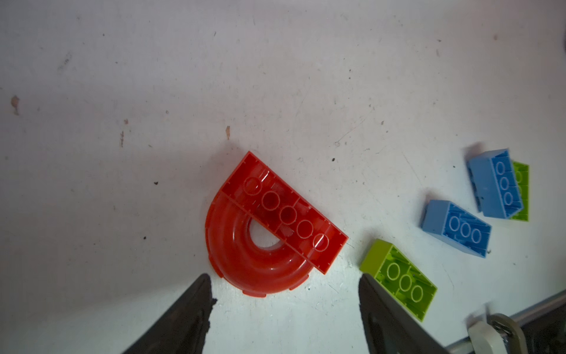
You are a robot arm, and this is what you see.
the lime green plastic brick @ [386, 264] or the blue brick @ [451, 224] nearest fingertips: lime green plastic brick
